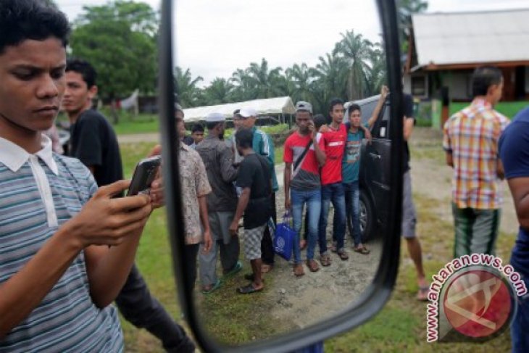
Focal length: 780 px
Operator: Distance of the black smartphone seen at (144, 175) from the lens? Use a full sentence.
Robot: The black smartphone seen at (144, 175) has a depth from the camera of 1.56 m.
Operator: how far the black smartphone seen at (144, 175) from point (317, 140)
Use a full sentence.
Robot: The distance of the black smartphone seen at (144, 175) from point (317, 140) is about 0.36 m.
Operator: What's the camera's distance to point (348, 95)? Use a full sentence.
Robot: From the viewpoint of this photo, point (348, 95) is 1.48 m away.
